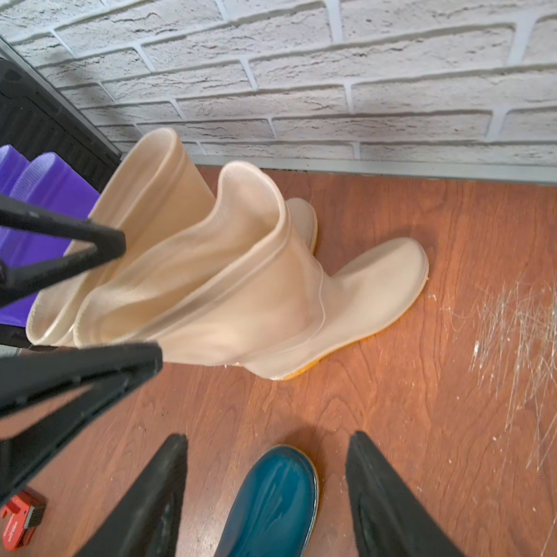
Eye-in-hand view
**Moving at the same steady speed straight from the camera, which could the gripper reach first, the beige boot at pixel (x=229, y=293) or the outer teal boot at pixel (x=269, y=523)?**
The beige boot.

**If you moved straight from the lens to each object at the same pace, which trip, to the outer teal boot at pixel (x=269, y=523) or the beige boot at pixel (x=229, y=293), would be quicker?**
The beige boot.

